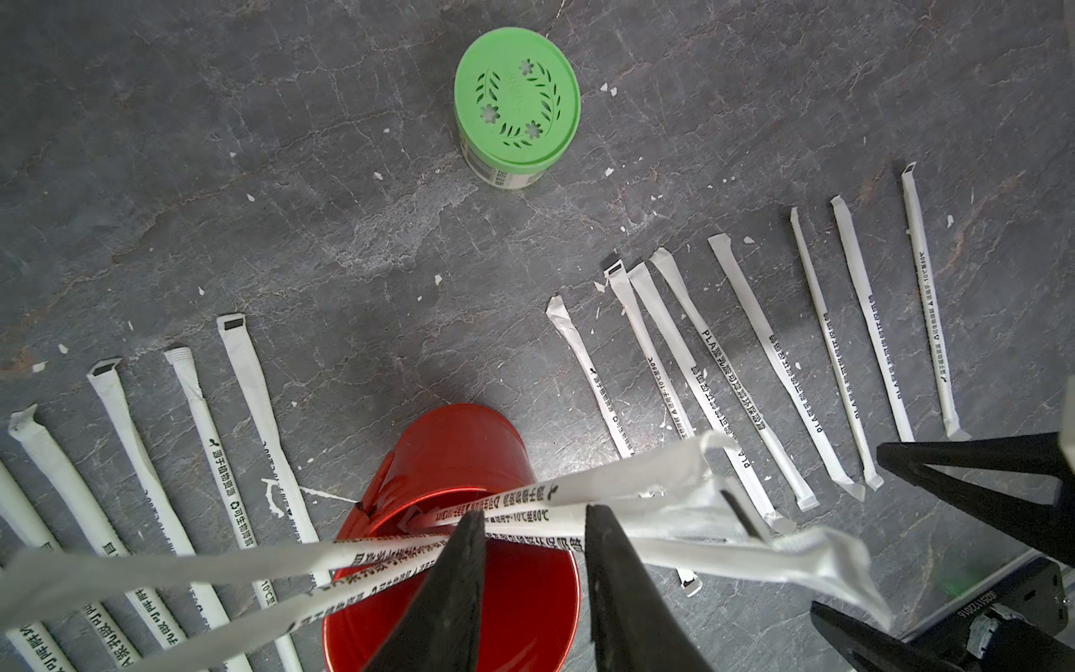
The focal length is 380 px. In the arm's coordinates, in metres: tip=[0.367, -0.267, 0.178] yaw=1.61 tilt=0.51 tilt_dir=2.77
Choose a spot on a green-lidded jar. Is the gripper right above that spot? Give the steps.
Green-lidded jar: pixel (517, 110)
Going straight down, the gripper lands at: (485, 404)
Offset right in the image ≈ 0.013 m
Offset up in the image ≈ 0.156 m
Image right, in the arm's axes = (cos(yaw), sin(yaw)) = (cos(1.61), sin(1.61)) = (-0.039, 0.999)
Image up, in the arm's axes = (-sin(yaw), cos(yaw)) = (-0.999, -0.039)
Move = offset right × image right + offset up × image up = 0.013 × (-0.039, 0.999) + 0.156 × (-0.999, -0.039) = (-0.156, 0.007) m
New position = tip + move = (0.367, -0.267) + (-0.156, 0.007) = (0.211, -0.260) m
Distance to move = √((-0.156)² + 0.007²) = 0.156 m
Lined up (within 0.02 m)? 0.156 ≥ 0.02, so no
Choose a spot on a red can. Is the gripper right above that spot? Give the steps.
Red can: pixel (465, 448)
Going straight down, the gripper lands at: (485, 404)
Offset right in the image ≈ -0.015 m
Offset up in the image ≈ -0.005 m
Image right, in the arm's axes = (cos(yaw), sin(yaw)) = (cos(1.61), sin(1.61)) = (-0.039, 0.999)
Image up, in the arm's axes = (-sin(yaw), cos(yaw)) = (-0.999, -0.039)
Move = offset right × image right + offset up × image up = -0.015 × (-0.039, 0.999) + (-0.005) × (-0.999, -0.039) = (0.006, -0.015) m
New position = tip + move = (0.367, -0.267) + (0.006, -0.015) = (0.373, -0.282) m
Distance to move = √(0.006² + (-0.015)²) = 0.016 m
Lined up (within 0.02 m)? 0.016 < 0.02, so yes
